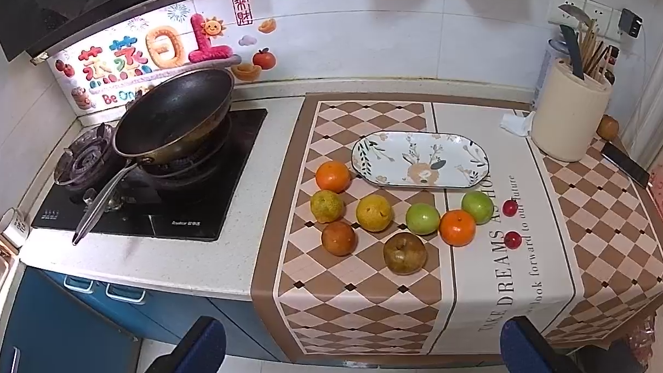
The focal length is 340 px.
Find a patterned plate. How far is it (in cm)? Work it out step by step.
Pixel: (390, 158)
Endpoints: (352, 156), (489, 164)
Apparent size = sqrt((489 - 352)^2 + (164 - 156)^2) = 137 px
True size ≈ 28.3 cm
Depth = focal length * true size / apparent size = 340 * 28.3 / 137 = 70.2 cm
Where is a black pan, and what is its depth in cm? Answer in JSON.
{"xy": [165, 123], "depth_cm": 70.8}
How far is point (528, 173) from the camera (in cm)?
66.5
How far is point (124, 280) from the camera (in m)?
0.551
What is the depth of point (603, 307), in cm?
53.6
